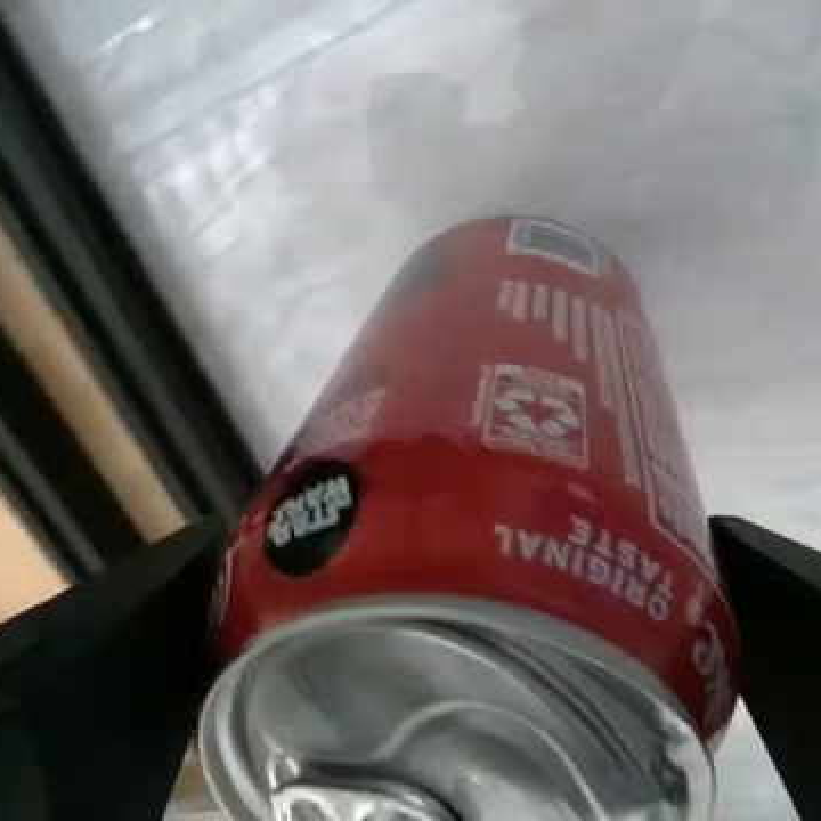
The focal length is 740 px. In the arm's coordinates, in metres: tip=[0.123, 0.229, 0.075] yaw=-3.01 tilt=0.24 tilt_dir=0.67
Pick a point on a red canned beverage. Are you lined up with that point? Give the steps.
Red canned beverage: at (480, 641)
Spot straight below the gripper: (460, 547)
Offset right in the picture ≈ 0.006 m
Offset up in the picture ≈ 0.018 m, after correcting for the viewing angle (in raw pixels, the point is below the landing spot)
Picture right, in the arm's axes = (cos(yaw), sin(yaw)) = (cos(-3.01), sin(-3.01)) = (-0.991, -0.131)
Picture up, in the arm's axes = (-sin(yaw), cos(yaw)) = (0.131, -0.991)
Move = offset right × picture right + offset up × picture up = 0.006 × (-0.991, -0.131) + 0.018 × (0.131, -0.991) = (-0.004, -0.019) m
Goal = tip + move = (0.123, 0.229) + (-0.004, -0.019) = (0.119, 0.210) m
Length of the move = √((-0.004)² + (-0.019)²) = 0.019 m
Lined up (within 0.02 m)? 0.019 < 0.02, so yes
